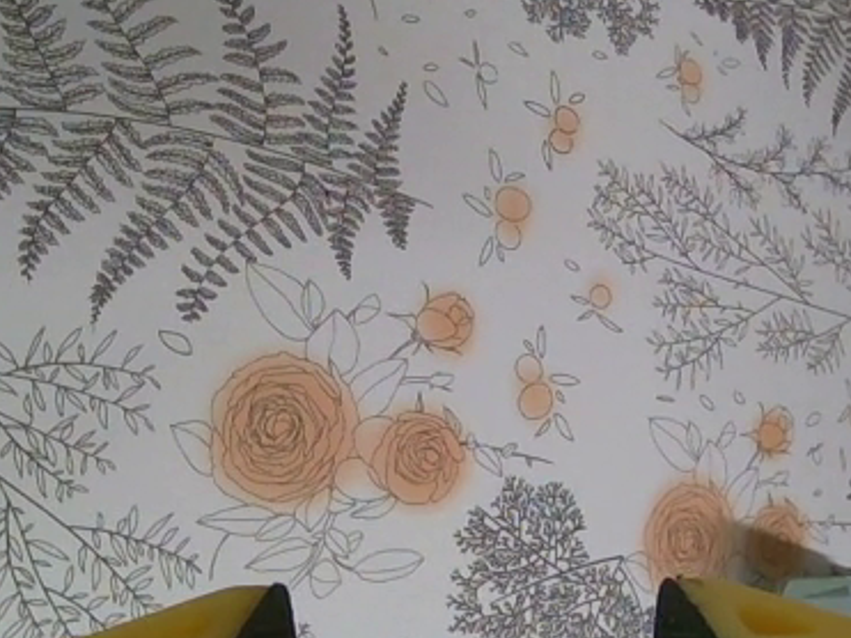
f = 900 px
Am I right that the printed orange rose at 285,418 is wider than 0.019 meters? True or false?
Answer:
true
